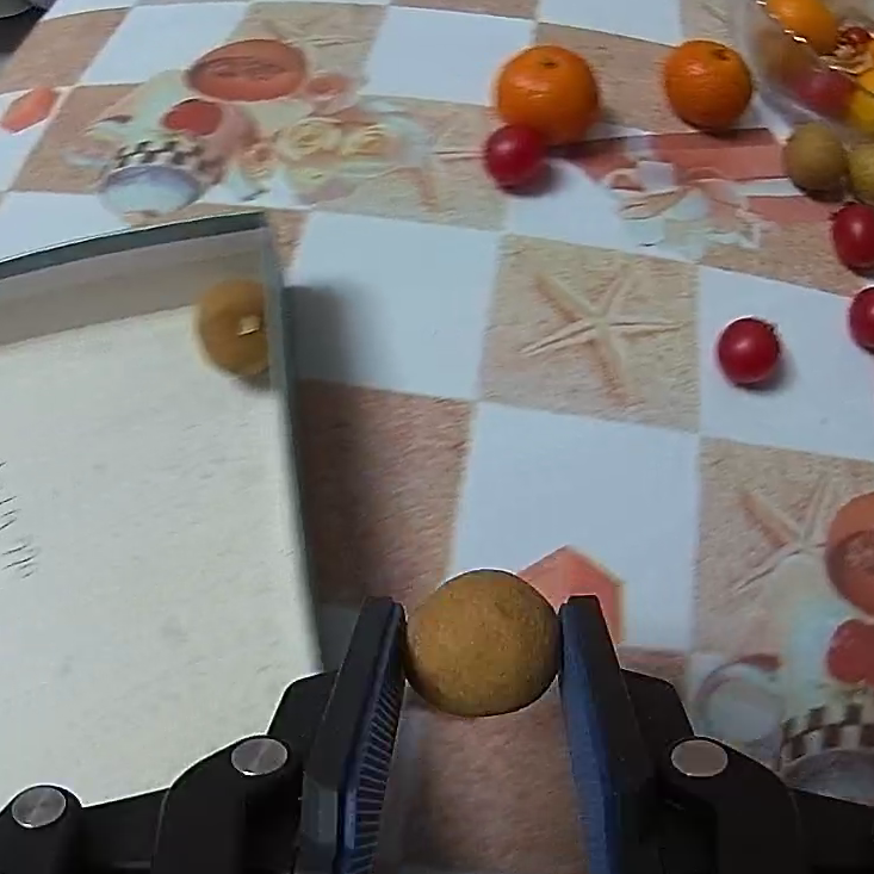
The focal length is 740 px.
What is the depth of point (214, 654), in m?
0.17
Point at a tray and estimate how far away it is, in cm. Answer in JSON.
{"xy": [0, 494], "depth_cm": 18.4}
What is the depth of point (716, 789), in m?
0.07
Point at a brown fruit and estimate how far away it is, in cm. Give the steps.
Pixel: (484, 638)
Endpoints: (408, 643), (557, 643)
Apparent span = 557 - 408 = 149 px
Physical span ≈ 2.3 cm
Distance = focal length × physical span / apparent span = 740 × 2.3 / 149 = 11.4 cm
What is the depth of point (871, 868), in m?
0.06
